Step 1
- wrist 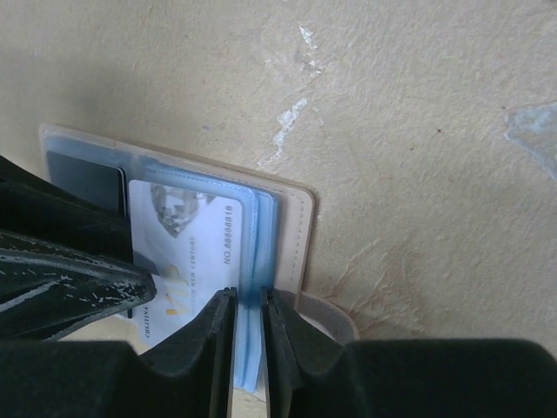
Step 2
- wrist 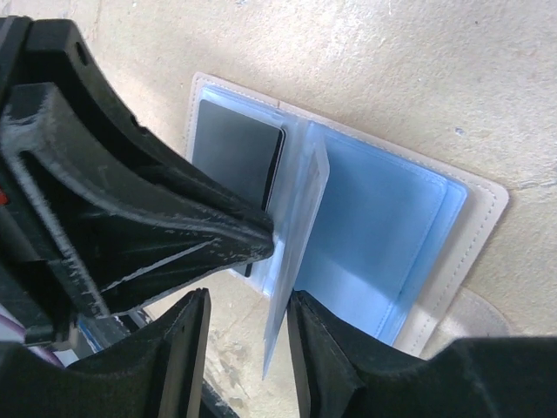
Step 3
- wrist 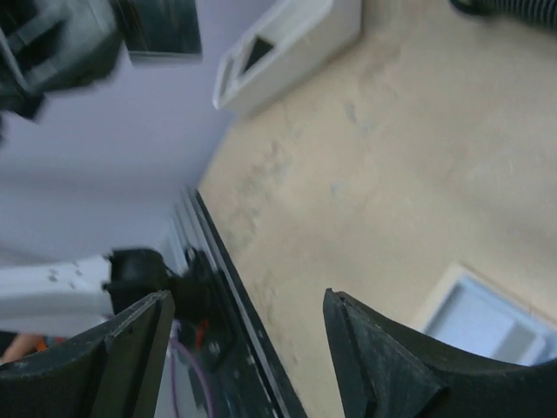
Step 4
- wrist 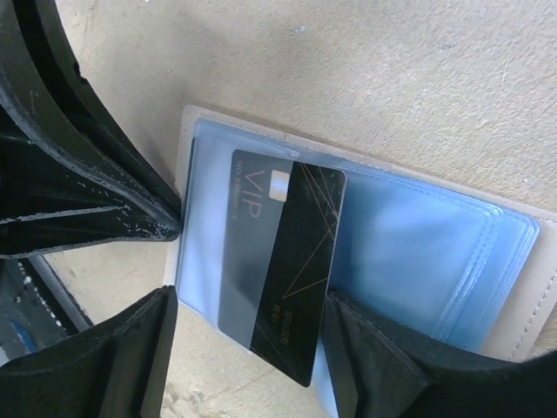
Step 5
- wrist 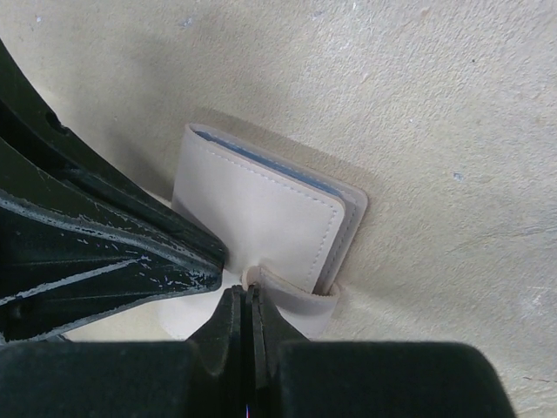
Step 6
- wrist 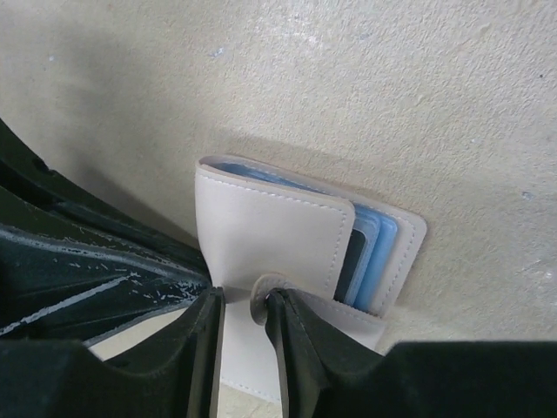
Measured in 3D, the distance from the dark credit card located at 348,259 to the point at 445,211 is 35 mm.
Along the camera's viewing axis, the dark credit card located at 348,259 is 136 mm out.
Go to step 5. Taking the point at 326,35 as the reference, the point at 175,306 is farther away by 55 mm.
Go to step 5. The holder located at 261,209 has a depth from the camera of 144 mm.
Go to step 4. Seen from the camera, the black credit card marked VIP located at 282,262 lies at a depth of 149 mm.
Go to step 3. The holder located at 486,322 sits 261 mm from the camera.
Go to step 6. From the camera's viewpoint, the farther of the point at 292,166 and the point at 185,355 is the point at 292,166.
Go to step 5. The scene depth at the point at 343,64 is 132 mm.
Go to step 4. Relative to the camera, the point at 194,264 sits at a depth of 188 mm.
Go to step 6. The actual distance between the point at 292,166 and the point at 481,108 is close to 60 mm.
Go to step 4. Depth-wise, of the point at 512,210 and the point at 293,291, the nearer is the point at 512,210.
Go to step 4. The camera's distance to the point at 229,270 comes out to 170 mm.
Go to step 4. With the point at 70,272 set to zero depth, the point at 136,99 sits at -69 mm.
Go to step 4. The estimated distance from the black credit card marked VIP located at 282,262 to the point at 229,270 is 33 mm.
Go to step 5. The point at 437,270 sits 141 mm from the camera.
